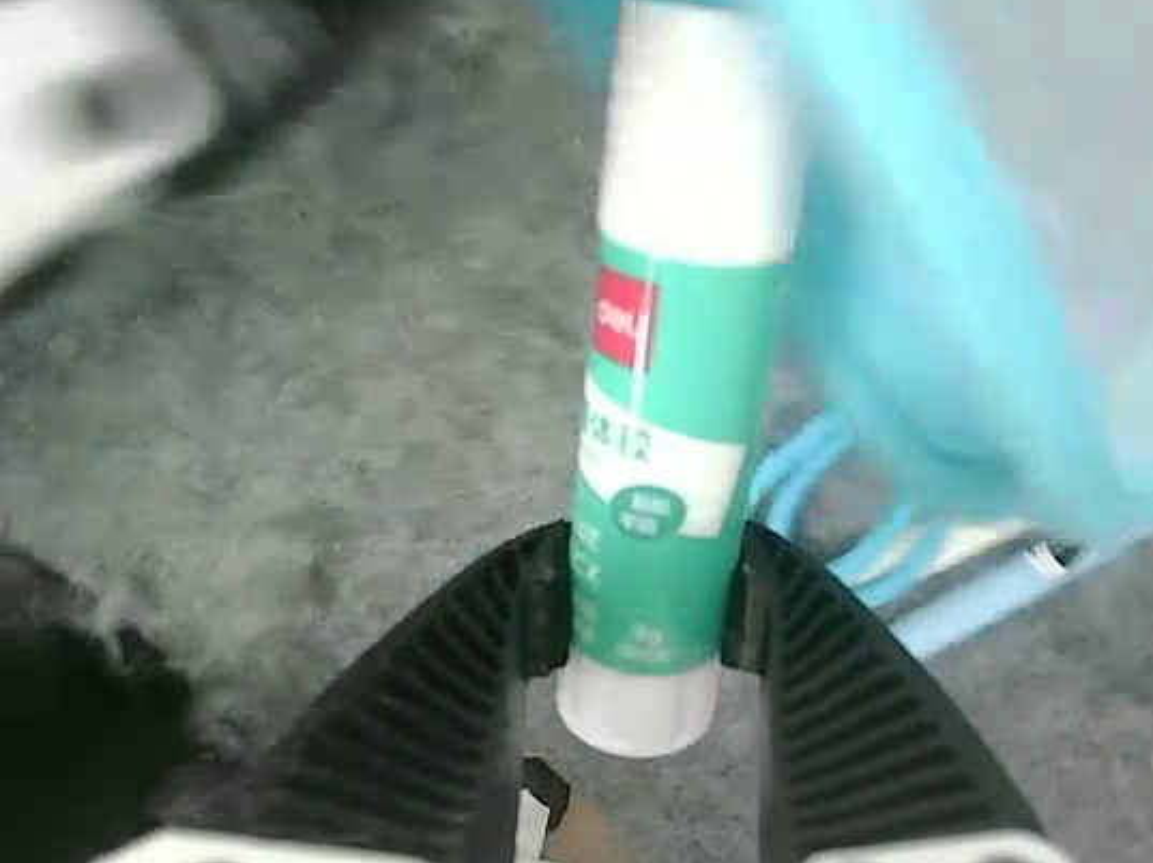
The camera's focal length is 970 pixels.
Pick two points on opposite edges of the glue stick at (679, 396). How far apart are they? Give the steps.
Physical size ≈ 9.8 cm
Edges: (645, 756), (717, 10)
Apparent size = √((717 − 645)² + (756 − 10)²) = 749 px
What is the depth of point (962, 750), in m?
0.09
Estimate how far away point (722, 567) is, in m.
0.12
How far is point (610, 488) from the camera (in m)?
0.12
